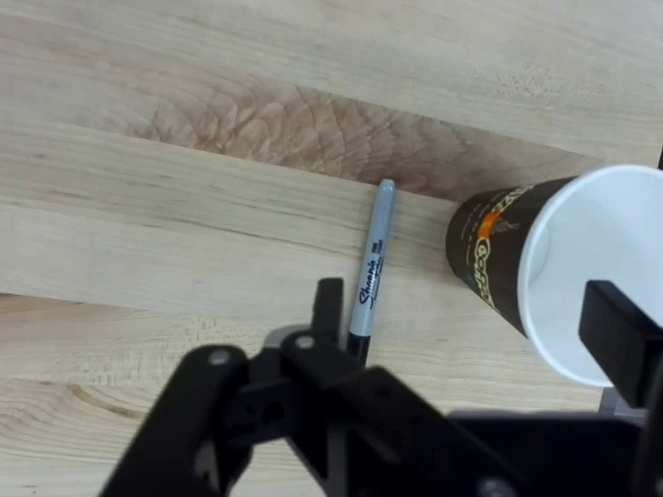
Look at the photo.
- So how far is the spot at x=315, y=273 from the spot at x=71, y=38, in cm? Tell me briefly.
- That's roughly 16.2 centimetres.
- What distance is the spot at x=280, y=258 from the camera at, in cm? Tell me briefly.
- Around 27.9 centimetres.
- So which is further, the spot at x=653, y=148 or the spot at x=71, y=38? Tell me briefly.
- The spot at x=653, y=148 is deeper.
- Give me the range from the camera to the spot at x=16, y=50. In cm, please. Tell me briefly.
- Estimated at 24.4 centimetres.
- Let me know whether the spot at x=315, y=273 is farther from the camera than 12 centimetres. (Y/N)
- Y
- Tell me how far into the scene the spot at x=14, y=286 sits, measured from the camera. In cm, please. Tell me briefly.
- I'd say 26.0 centimetres.
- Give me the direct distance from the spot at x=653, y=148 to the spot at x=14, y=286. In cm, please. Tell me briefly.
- 36.8 centimetres
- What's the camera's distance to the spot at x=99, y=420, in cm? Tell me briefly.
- Around 27.7 centimetres.
